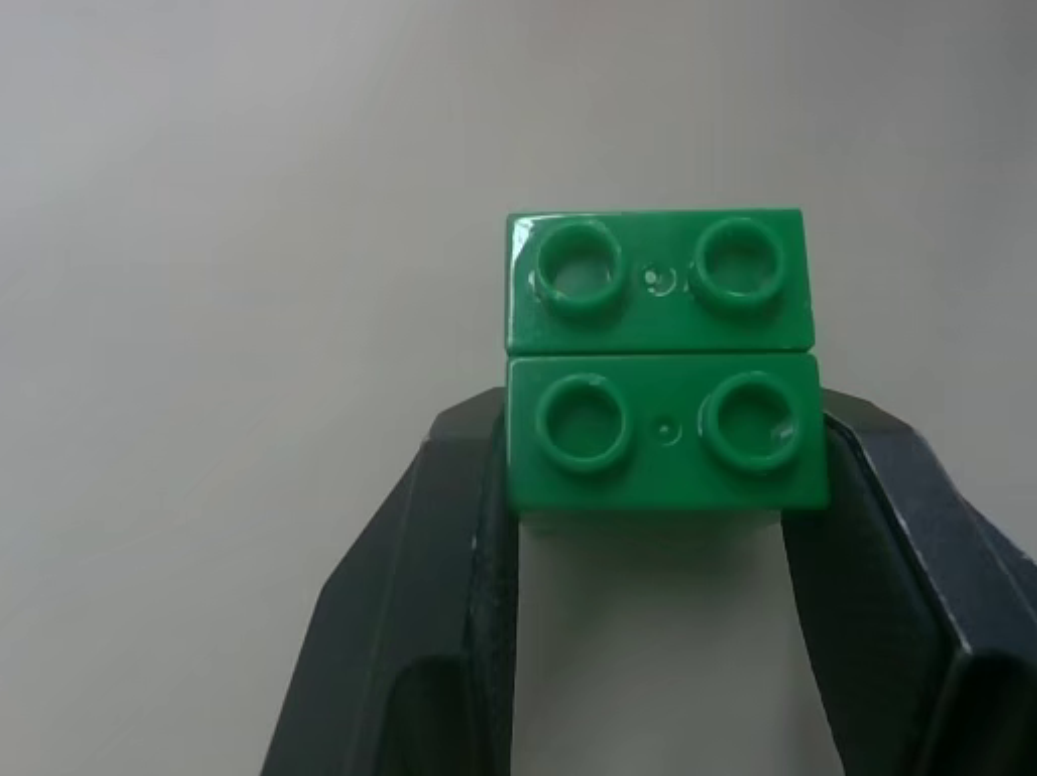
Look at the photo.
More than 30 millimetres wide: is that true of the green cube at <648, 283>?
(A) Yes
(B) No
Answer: B
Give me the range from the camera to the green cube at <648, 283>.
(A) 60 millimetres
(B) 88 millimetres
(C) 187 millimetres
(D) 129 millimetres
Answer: B
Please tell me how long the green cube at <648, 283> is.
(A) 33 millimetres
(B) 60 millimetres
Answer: A
